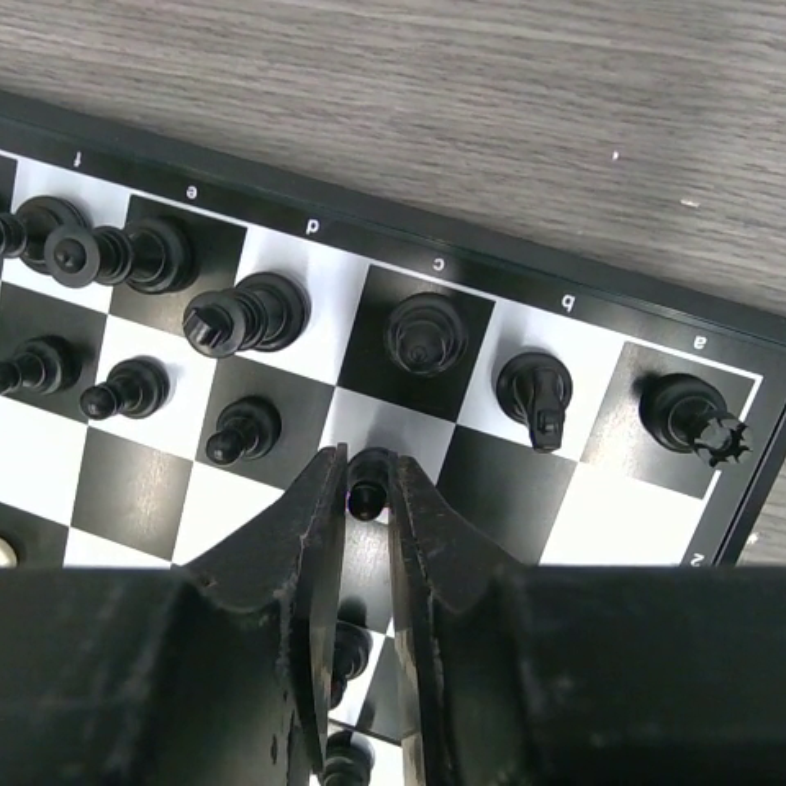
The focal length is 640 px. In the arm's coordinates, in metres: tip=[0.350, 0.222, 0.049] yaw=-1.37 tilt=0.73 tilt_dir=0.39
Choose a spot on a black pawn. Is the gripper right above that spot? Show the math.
Black pawn: pixel (367, 490)
Where the gripper would land: (364, 468)
Error right in the image ~ 0.001 m
Error up in the image ~ -0.004 m
Image right, in the arm's axes = (cos(yaw), sin(yaw)) = (cos(-1.37), sin(-1.37)) = (0.199, -0.980)
Image up, in the arm's axes = (-sin(yaw), cos(yaw)) = (0.980, 0.199)
Move = error right * image right + error up * image up = 0.001 * (0.199, -0.980) + (-0.004) * (0.980, 0.199) = (-0.004, -0.002) m
Goal = tip + move = (0.350, 0.222) + (-0.004, -0.002) = (0.346, 0.220) m
Length of the move = sqrt((-0.004)**2 + (-0.002)**2) = 0.004 m
Lined up (within 0.02 m)? 0.004 < 0.02, so yes
